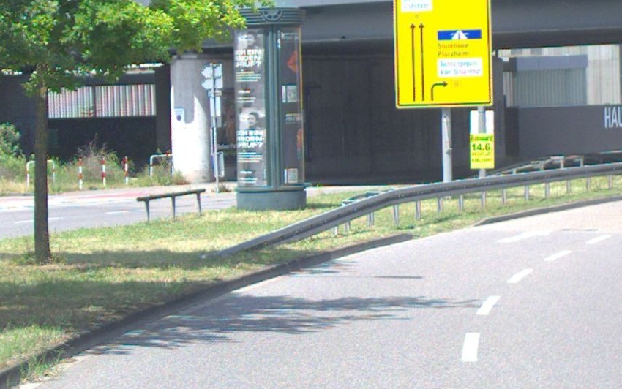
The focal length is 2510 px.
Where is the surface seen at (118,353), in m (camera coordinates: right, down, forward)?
(-1.63, 1.34, 21.22)

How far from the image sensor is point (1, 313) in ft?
78.3

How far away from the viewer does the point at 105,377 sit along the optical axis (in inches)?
744

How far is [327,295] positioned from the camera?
30.2 m

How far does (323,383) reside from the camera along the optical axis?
1873 centimetres

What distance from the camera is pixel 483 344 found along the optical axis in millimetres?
23061

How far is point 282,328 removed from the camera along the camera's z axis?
2454 cm

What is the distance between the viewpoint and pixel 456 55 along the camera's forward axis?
62.6m

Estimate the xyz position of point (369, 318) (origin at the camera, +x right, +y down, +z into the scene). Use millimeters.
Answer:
(621, 1297, 26363)

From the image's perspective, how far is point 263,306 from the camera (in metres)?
28.0

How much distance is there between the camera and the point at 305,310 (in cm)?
2756
